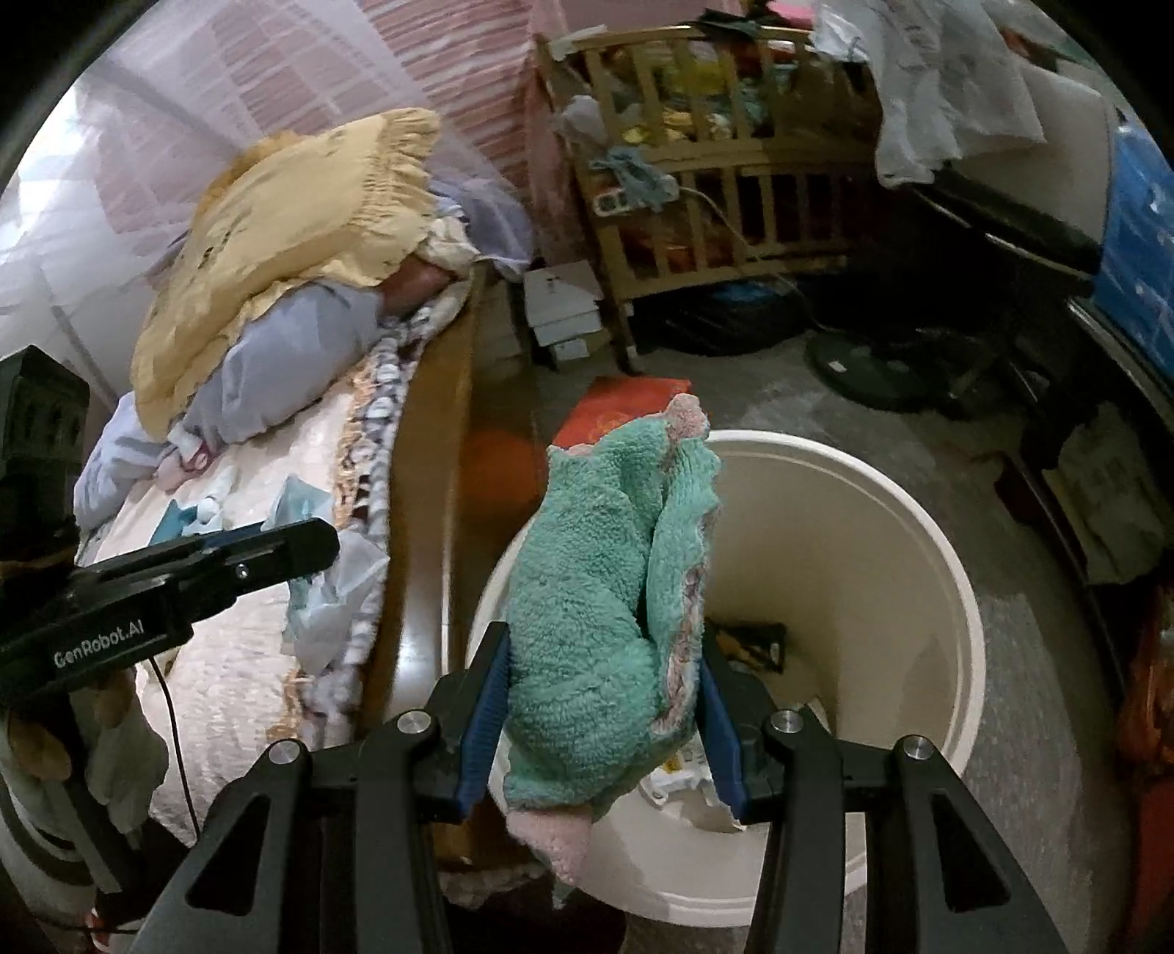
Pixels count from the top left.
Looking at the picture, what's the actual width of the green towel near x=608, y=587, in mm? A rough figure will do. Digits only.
47
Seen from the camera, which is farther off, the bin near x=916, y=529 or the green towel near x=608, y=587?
bin
